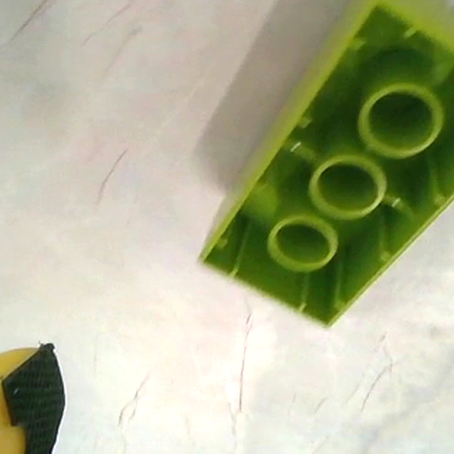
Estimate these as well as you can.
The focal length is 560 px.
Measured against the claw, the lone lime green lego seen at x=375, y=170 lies right.
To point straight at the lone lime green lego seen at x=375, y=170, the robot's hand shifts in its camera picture up.
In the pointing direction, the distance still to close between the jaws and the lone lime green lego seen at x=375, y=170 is 1.8 centimetres.
